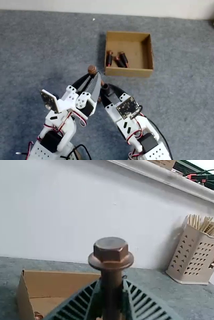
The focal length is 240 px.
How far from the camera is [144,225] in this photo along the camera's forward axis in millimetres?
613

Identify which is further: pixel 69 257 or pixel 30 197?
pixel 69 257

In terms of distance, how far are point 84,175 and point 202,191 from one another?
0.32 metres

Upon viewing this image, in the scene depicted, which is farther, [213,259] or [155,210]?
[213,259]

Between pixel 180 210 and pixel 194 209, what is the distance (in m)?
0.05

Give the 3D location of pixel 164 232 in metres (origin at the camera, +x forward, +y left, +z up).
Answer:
(0.659, -0.162, 0.021)

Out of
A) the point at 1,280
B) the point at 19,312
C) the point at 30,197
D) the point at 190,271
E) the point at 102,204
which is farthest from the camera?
the point at 190,271

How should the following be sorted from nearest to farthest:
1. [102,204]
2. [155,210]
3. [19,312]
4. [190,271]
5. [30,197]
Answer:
[19,312] → [30,197] → [102,204] → [155,210] → [190,271]

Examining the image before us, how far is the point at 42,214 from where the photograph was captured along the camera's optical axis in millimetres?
483

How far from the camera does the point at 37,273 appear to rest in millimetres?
370

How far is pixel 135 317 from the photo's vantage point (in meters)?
0.10

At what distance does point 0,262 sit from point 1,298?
0.373ft

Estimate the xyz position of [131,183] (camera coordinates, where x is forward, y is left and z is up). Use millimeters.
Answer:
(541, -55, 127)

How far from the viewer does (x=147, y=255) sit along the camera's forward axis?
66.8 cm

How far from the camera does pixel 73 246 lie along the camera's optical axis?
1.796ft

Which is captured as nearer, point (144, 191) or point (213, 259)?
point (144, 191)

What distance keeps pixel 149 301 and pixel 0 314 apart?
296mm

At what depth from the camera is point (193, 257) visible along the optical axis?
2.151 feet

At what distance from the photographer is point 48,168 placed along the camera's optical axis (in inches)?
17.77

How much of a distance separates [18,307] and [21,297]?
23 mm

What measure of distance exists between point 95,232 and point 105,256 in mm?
444

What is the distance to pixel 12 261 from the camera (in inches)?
18.99

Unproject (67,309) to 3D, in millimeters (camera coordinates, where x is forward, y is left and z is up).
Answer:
(107, 18, -31)
